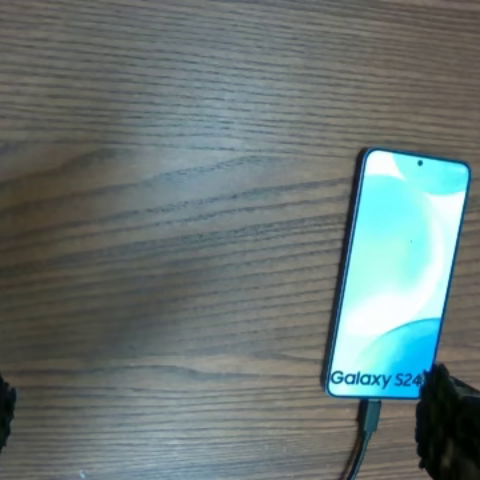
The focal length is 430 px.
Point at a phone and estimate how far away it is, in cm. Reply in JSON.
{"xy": [410, 199], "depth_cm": 26.5}
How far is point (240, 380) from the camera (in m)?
0.27
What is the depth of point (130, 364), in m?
0.25
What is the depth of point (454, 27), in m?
0.26
